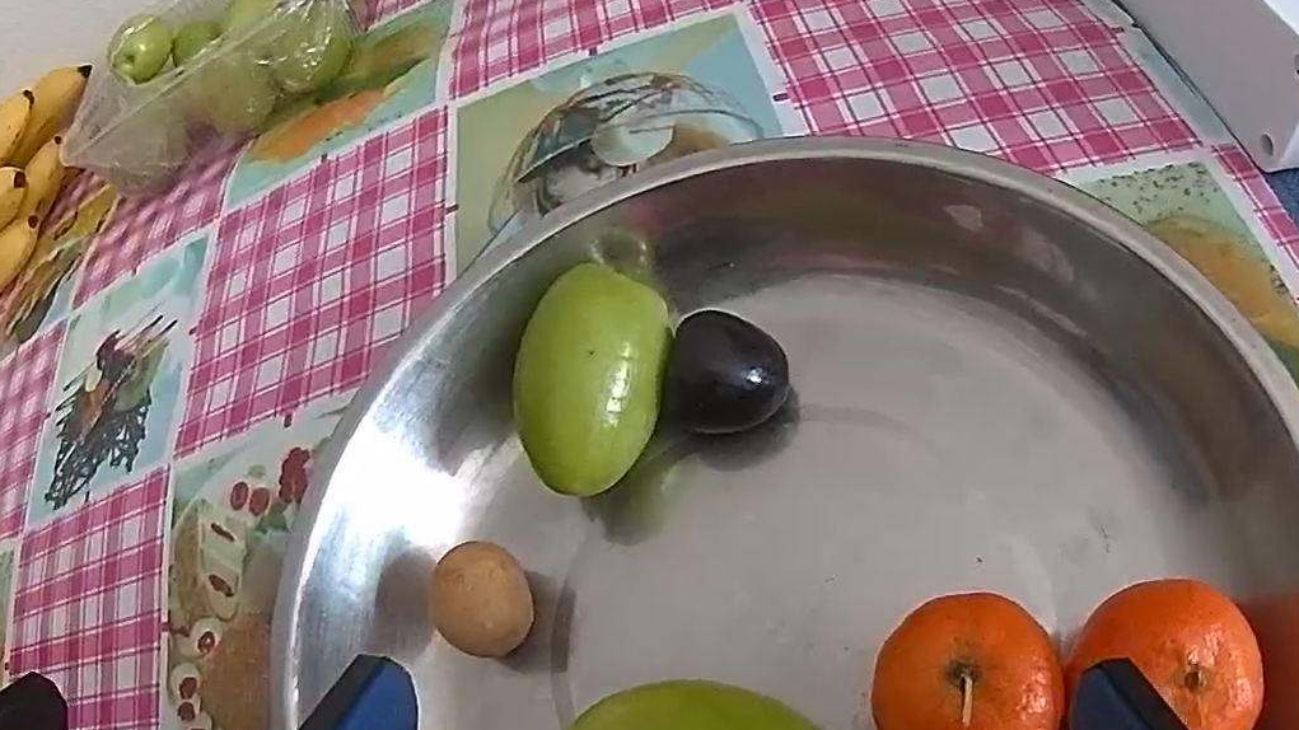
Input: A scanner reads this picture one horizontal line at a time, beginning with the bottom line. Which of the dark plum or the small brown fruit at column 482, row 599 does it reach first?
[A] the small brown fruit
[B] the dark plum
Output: A
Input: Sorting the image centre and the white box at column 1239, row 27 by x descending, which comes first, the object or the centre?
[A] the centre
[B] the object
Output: B
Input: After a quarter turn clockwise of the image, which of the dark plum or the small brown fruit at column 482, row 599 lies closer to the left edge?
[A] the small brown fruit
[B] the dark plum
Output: A
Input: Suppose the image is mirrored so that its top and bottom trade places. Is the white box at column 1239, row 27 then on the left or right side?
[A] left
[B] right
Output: B
